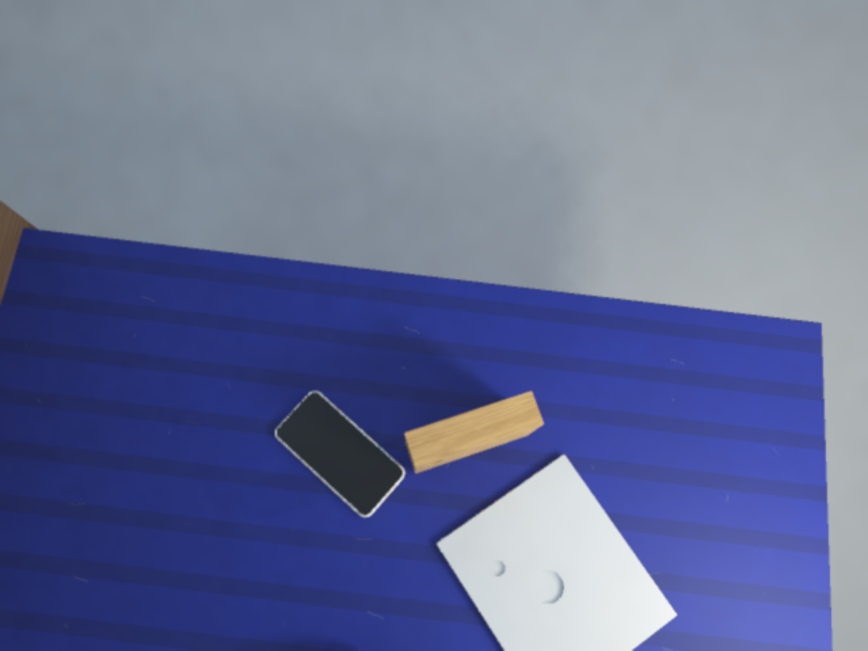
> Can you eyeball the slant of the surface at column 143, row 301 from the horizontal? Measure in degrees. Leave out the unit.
0
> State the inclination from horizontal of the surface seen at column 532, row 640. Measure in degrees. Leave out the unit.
0
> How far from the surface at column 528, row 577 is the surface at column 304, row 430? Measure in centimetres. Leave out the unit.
29
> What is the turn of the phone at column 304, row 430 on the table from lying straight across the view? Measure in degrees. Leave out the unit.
41
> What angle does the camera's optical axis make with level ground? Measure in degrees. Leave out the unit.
75
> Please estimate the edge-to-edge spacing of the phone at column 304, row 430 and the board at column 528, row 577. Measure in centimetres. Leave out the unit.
7
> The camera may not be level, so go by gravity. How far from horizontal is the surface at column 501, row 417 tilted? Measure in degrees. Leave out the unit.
0
